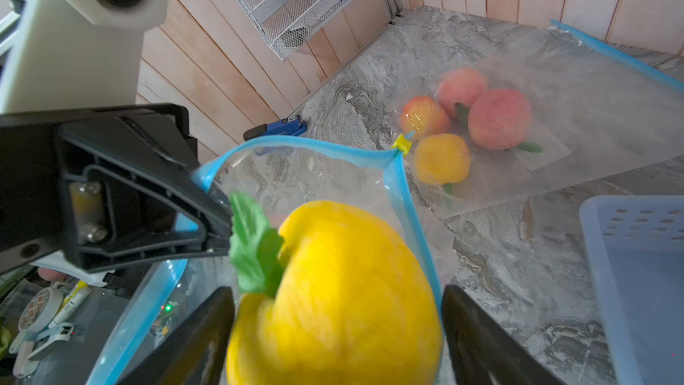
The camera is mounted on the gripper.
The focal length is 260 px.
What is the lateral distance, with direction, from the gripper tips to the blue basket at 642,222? right by 0.26m
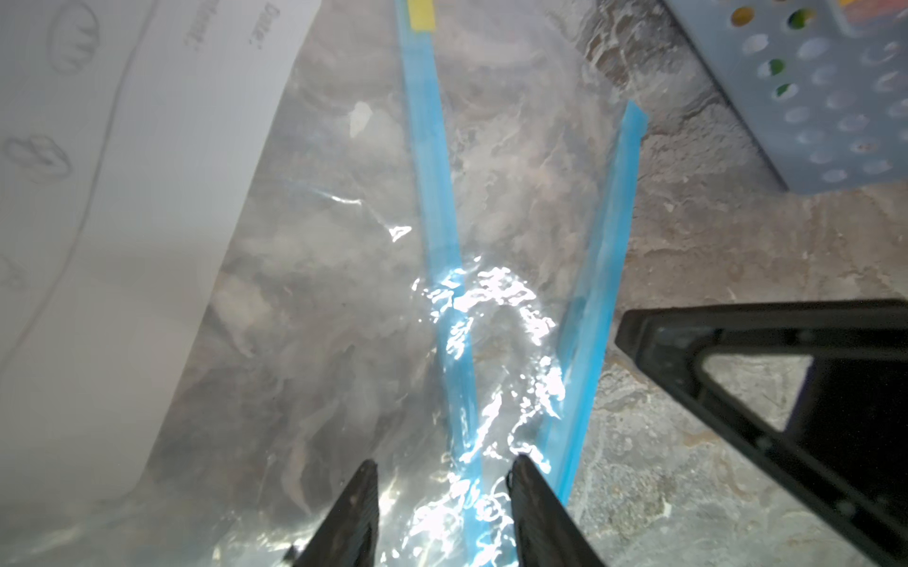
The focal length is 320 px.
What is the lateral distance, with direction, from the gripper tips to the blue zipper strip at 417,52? left by 0.01m
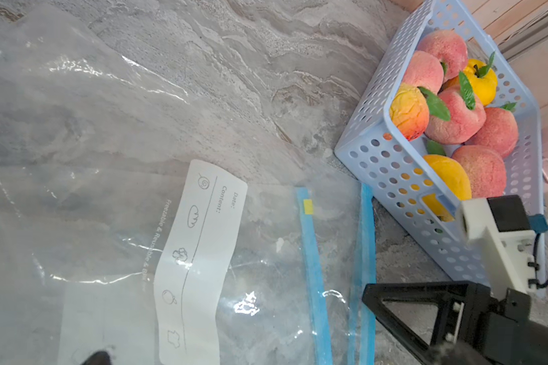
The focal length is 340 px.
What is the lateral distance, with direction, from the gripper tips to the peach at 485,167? right by 0.25m
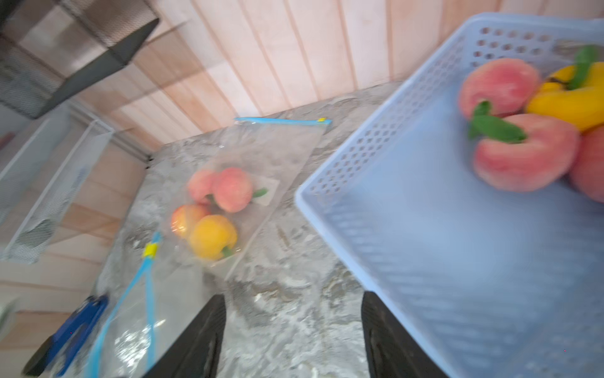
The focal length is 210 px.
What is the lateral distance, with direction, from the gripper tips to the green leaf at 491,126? right by 0.23m
